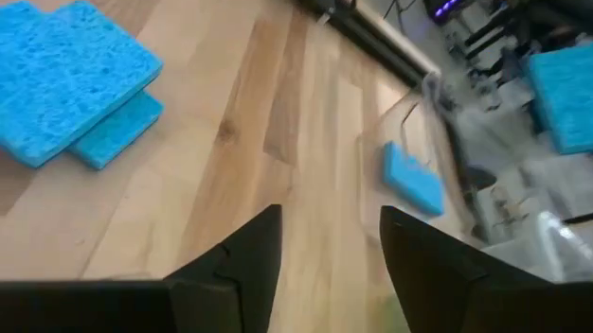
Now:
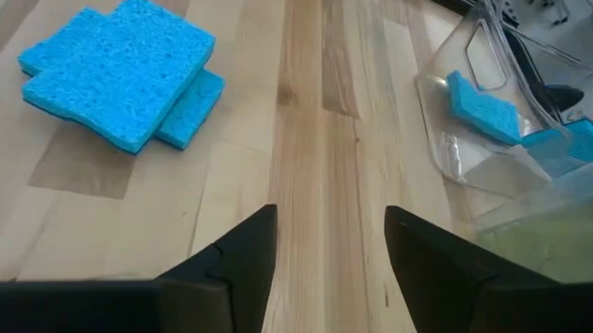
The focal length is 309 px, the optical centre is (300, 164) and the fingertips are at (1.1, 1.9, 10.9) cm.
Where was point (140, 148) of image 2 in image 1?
[43, 163]
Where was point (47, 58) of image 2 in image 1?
out of view
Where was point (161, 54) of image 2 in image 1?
[97, 67]
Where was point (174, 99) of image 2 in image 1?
[100, 117]
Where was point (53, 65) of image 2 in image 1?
out of view
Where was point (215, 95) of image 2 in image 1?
[150, 119]
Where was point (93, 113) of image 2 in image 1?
out of view
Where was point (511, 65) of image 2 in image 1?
[440, 144]
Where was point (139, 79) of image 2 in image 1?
[63, 89]
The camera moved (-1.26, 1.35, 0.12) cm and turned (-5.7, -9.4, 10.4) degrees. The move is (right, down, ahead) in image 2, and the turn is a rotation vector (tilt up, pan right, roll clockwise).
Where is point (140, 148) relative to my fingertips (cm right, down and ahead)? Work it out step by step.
Match in image 1: (43, 163)
Lens distortion: small
With the camera's turn undone = (43, 163) rotated by (5.7, 9.4, -10.4) degrees = (120, 171)
Disparity in y = 171 − 148 = 23 px
Pixels from centre = 171 − 164 = 7 px
Depth = (focal length × move down − pixels from centre × move ahead) ÷ disparity = (309 × 1.35 − 7 × 0.12) ÷ 23 = (417.15 − 0.84) ÷ 23 = 416.31 ÷ 23 = 18.1 cm
Right of the camera = (x − centre x) × depth ÷ focal length = (140 − 300) × 18.1 ÷ 309 = -9.4 cm
Down from the camera = (y − centre y) × depth ÷ focal length = (148 − 164) × 18.1 ÷ 309 = -0.9 cm
From the fingertips = (right, down, depth) − fingertips = (-9.4, -0.9, 18.1) − (1.1, 1.9, 10.9) = (-10.5, -2.8, 7.2) cm
If I closed now, would that point be between the fingertips? no
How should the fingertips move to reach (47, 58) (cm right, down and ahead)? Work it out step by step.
Match in image 1: out of view, so can't triangulate
Estimated depth ≈ 17.9 cm
Right of the camera ≈ -14.9 cm
Down from the camera ≈ -6.3 cm
From the fingertips = (right, down, depth) − fingertips = (-14.9, -6.3, 17.9) − (1.1, 1.9, 10.9) = (-16.0, -8.2, 7.0) cm
If I closed now, would that point be between the fingertips? no
